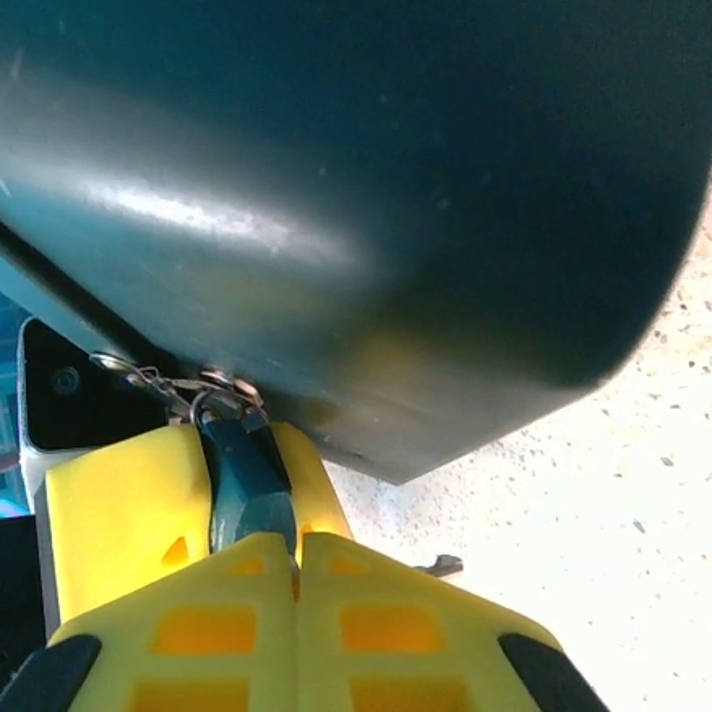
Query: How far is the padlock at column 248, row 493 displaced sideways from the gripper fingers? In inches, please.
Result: Left 0.3 in.
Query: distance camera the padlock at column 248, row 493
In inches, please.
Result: 4.0 in.
